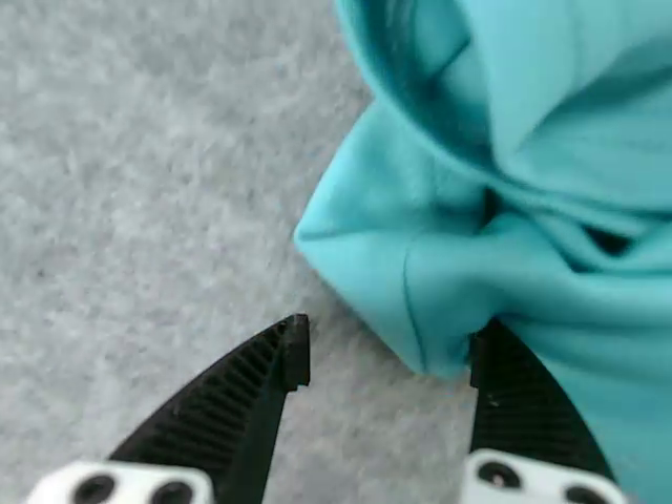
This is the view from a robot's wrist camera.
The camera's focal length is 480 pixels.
Input: How far apart are the grey table seen at <138, 158> and the point at <81, 43> in real space, point to point? Round it.
Output: 1 in
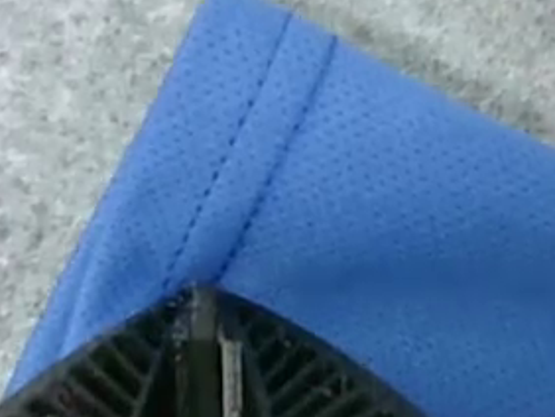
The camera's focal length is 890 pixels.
Input: How far apart are the point at <449, 30> and the point at <58, 50> in real space, point to point? Round it.
Output: 2 in
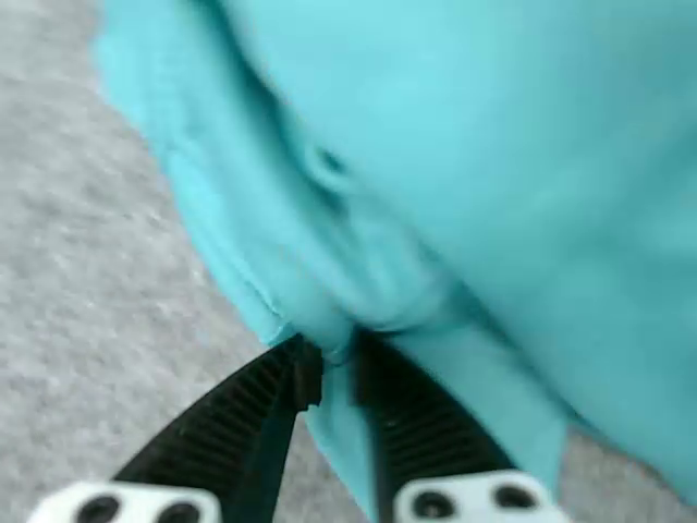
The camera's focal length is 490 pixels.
Input: How far apart are the point at <207, 444> and the point at <290, 401> in real space, point to point? Round it.
Output: 1 in
